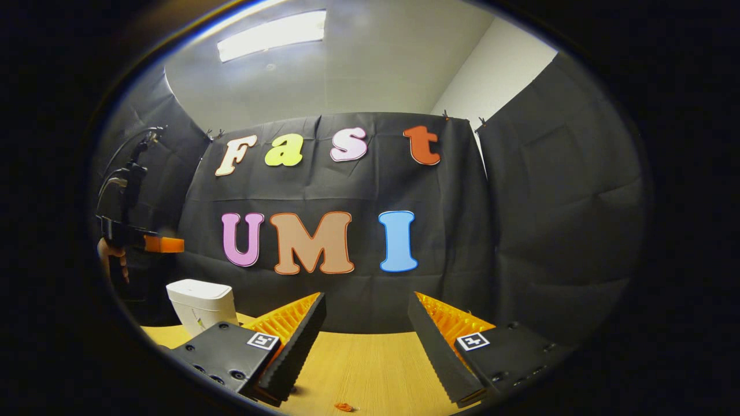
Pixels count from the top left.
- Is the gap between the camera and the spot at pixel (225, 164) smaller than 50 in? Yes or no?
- yes
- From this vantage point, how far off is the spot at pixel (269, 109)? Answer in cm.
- I'd say 166.9 cm.
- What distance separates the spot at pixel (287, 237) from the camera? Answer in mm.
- Around 766 mm.
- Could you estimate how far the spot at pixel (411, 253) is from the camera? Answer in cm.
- About 76.6 cm from the camera.
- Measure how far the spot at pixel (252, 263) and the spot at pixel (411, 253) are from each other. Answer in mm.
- My estimate is 718 mm.
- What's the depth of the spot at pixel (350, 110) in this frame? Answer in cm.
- It's roughly 191.4 cm from the lens.
